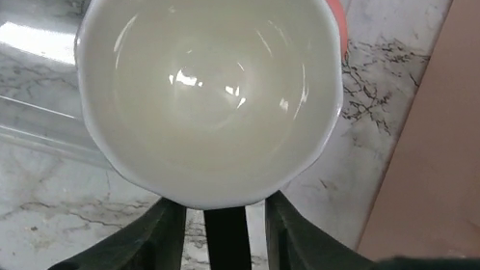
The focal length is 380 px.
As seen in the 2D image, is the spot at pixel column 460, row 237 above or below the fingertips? Below.
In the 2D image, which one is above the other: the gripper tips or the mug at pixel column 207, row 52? The mug at pixel column 207, row 52.
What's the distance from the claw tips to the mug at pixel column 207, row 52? Approximately 5.6 cm.
